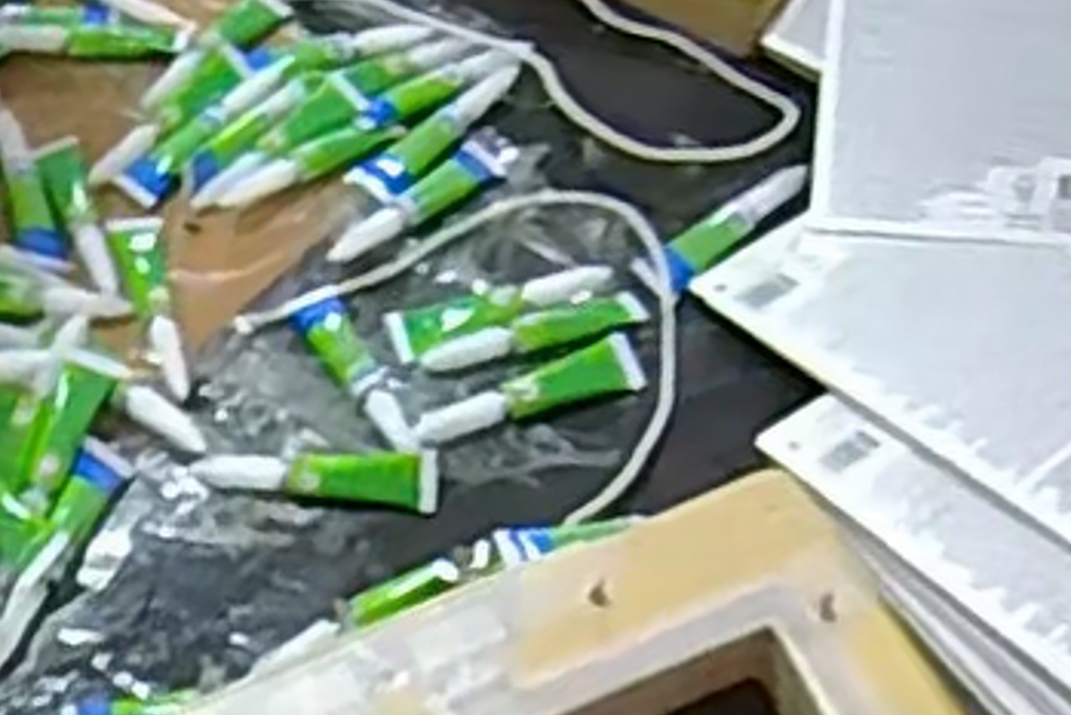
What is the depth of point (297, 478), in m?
0.605
